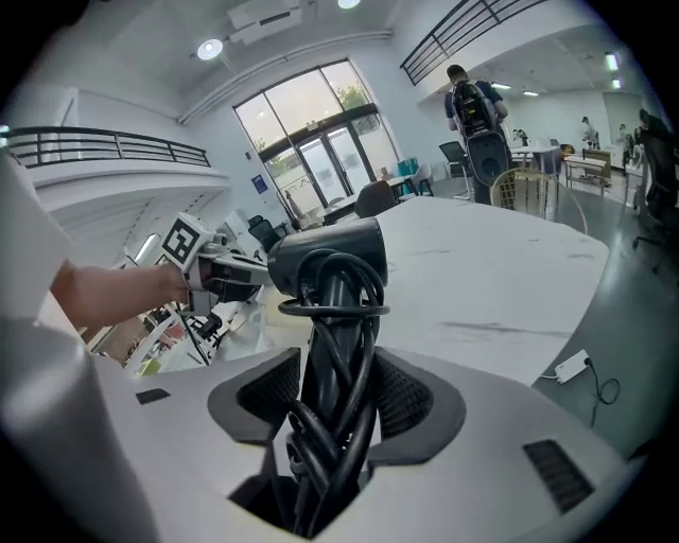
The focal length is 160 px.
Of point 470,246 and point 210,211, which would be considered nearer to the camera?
point 470,246

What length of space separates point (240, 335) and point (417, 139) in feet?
20.07

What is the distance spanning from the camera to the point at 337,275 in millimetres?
111

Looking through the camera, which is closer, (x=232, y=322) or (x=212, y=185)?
(x=232, y=322)

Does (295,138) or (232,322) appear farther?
(295,138)

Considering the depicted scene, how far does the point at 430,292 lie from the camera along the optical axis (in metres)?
0.23

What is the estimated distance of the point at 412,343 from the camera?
0.606 ft

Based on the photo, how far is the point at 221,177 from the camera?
3.27 meters

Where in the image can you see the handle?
[233,272]

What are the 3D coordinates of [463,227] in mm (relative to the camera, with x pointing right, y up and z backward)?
(306, 99, -323)

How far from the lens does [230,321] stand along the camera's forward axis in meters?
2.46

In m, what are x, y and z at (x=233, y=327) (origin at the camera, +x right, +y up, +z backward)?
(-1.614, -0.927, -2.189)

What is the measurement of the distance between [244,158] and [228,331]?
4.18m

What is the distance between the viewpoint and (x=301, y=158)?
3811 millimetres

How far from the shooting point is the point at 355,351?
90mm

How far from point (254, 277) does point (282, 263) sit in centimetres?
14.0

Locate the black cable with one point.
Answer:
(337, 424)

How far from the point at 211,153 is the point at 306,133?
2668 millimetres

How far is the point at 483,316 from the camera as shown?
0.16 metres
